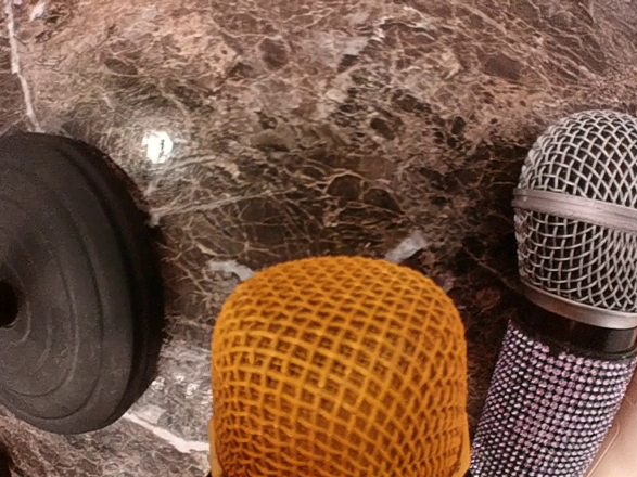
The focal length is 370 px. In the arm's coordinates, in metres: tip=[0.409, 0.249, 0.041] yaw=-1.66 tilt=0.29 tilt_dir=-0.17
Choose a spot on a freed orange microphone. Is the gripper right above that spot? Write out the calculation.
Freed orange microphone: at (339, 422)
Going straight down, the gripper lands at: (337, 404)
Offset right in the image ≈ -0.001 m
Offset up in the image ≈ 0.030 m (as if seen from straight overhead; perspective puts the point's pixel below the landing spot)
Image right, in the arm's axes = (cos(yaw), sin(yaw)) = (cos(-1.66), sin(-1.66)) = (-0.089, -0.996)
Image up, in the arm's axes = (-sin(yaw), cos(yaw)) = (0.996, -0.089)
Move = offset right × image right + offset up × image up = -0.001 × (-0.089, -0.996) + 0.030 × (0.996, -0.089) = (0.030, -0.002) m
Goal = tip + move = (0.409, 0.249) + (0.030, -0.002) = (0.439, 0.247) m
Distance to move = √(0.030² + (-0.002)²) = 0.030 m
Lined up (within 0.02 m)? 0.030 ≥ 0.02, so no
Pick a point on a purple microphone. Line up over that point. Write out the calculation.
Purple microphone: at (601, 200)
Going straight down, the gripper lands at: (337, 404)
Offset right in the image ≈ 0.056 m
Offset up in the image ≈ 0.068 m
Image right, in the arm's axes = (cos(yaw), sin(yaw)) = (cos(-1.66), sin(-1.66)) = (-0.089, -0.996)
Image up, in the arm's axes = (-sin(yaw), cos(yaw)) = (0.996, -0.089)
Move = offset right × image right + offset up × image up = 0.056 × (-0.089, -0.996) + 0.068 × (0.996, -0.089) = (0.063, -0.062) m
Goal = tip + move = (0.409, 0.249) + (0.063, -0.062) = (0.472, 0.187) m
Distance to move = √(0.063² + (-0.062)²) = 0.088 m
Already lined up (within 0.02 m)? 0.088 ≥ 0.02, so no
